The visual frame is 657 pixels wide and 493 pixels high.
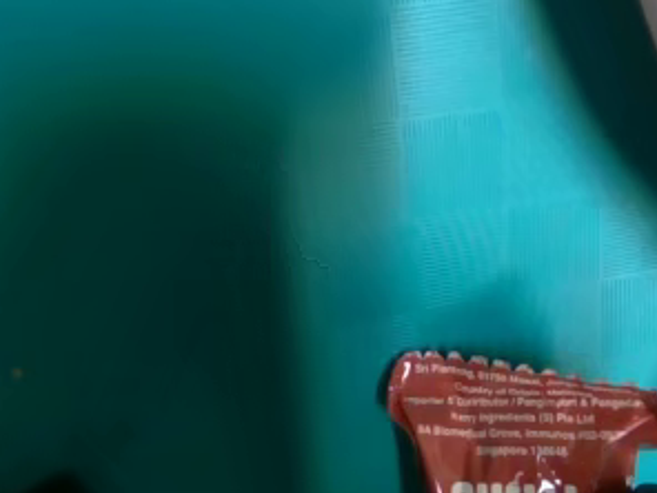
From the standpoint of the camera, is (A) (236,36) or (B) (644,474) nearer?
(A) (236,36)

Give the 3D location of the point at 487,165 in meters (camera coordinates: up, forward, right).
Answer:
(0.010, 0.086, 0.019)

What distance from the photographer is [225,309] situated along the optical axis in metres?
0.09

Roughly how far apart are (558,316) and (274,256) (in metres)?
0.04

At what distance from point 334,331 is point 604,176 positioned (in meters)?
0.04

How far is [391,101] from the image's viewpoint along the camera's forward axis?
0.270 ft

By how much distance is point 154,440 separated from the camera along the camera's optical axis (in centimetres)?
9.2

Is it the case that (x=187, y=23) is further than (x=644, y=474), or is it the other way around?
(x=644, y=474)

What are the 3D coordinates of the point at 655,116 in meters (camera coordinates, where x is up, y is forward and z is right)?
(0.016, 0.086, 0.040)

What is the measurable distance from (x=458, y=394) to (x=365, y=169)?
0.097 feet

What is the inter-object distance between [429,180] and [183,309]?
0.03 metres

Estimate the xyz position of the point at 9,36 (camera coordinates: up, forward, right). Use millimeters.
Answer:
(22, 76, -33)

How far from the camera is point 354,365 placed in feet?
0.30

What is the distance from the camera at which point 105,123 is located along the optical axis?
8.0cm

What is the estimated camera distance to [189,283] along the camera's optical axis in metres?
0.09

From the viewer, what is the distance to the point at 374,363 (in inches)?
3.66

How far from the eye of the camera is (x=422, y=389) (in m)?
0.09

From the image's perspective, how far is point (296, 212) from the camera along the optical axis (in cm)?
8.5

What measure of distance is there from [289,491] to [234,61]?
56 mm
